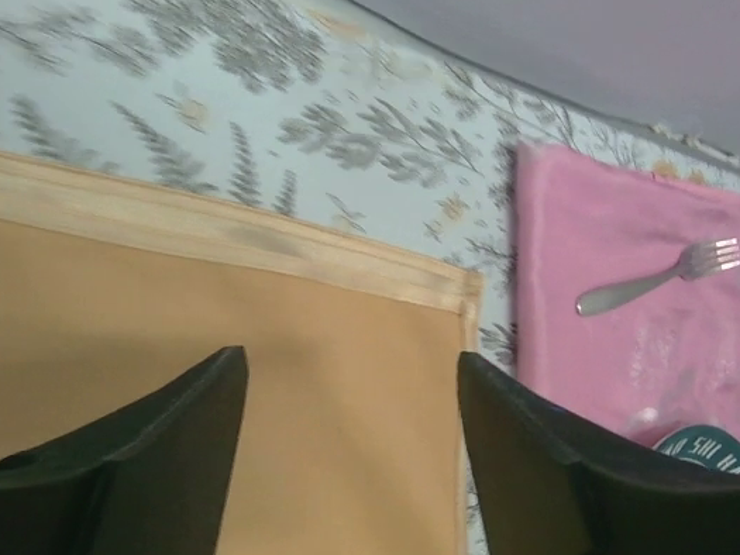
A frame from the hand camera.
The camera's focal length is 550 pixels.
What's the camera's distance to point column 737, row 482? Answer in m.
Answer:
It's about 0.063 m away.
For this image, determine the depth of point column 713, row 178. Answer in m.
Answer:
I'd estimate 0.412 m.
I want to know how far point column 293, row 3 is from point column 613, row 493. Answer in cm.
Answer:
Just about 23.1 cm.
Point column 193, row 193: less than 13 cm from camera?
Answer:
Nope.
